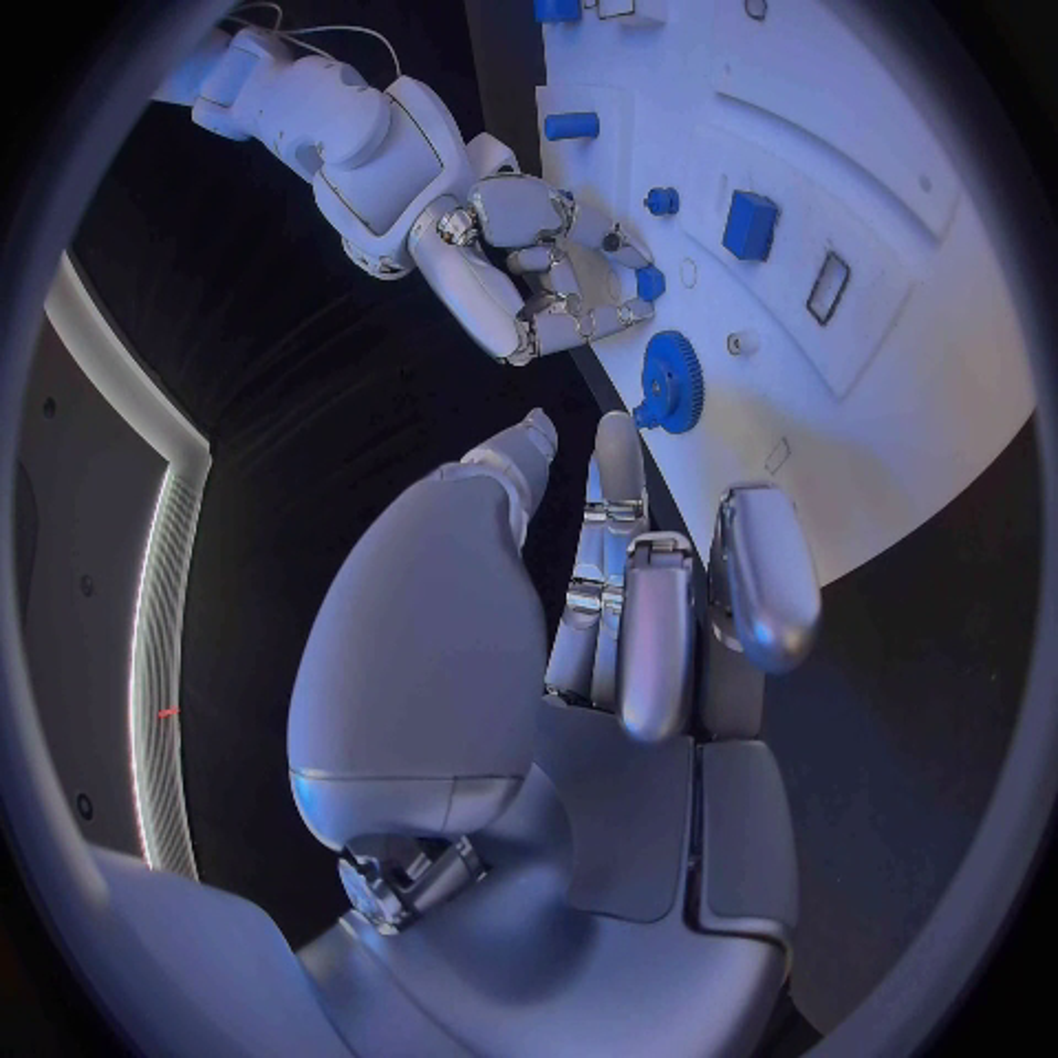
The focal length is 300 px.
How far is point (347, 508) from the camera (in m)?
0.732
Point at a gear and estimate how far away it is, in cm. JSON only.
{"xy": [671, 382], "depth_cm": 18.1}
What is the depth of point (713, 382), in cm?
16.2
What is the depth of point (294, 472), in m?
0.816
